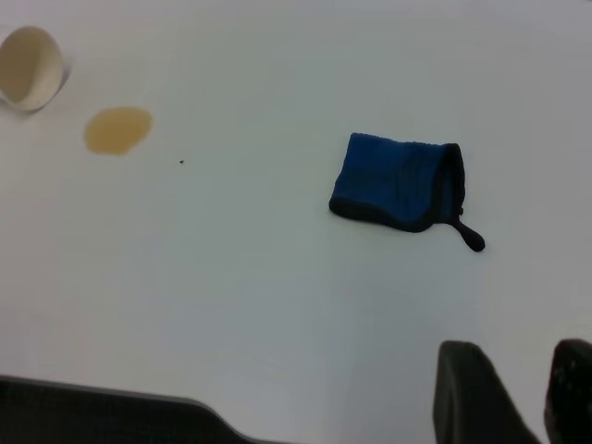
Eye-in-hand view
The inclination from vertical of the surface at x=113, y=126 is 90°.
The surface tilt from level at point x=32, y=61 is 82°.
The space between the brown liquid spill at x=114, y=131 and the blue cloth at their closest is 0.217m.
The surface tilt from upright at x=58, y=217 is 90°.
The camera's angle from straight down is 33°.
